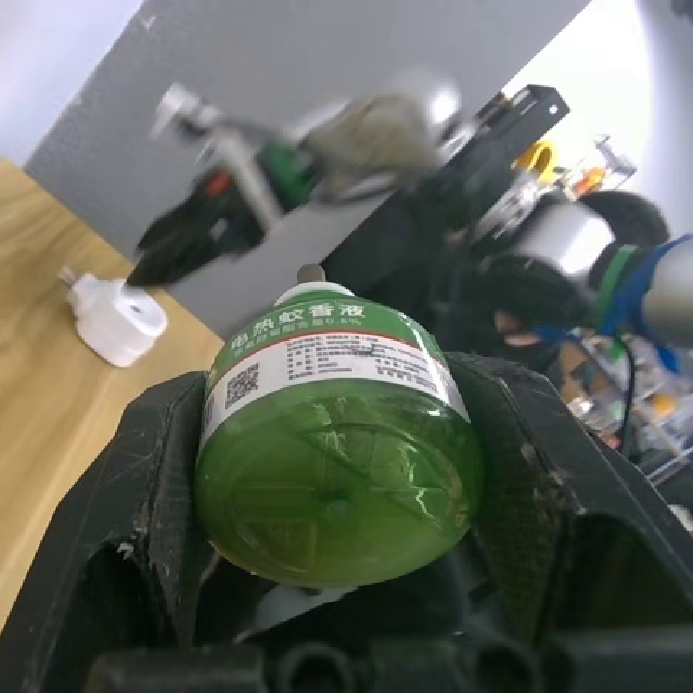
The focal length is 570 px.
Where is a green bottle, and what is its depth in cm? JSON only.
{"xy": [338, 465], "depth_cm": 7.2}
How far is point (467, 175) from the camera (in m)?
0.35
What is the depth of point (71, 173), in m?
0.73
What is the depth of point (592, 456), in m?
0.06
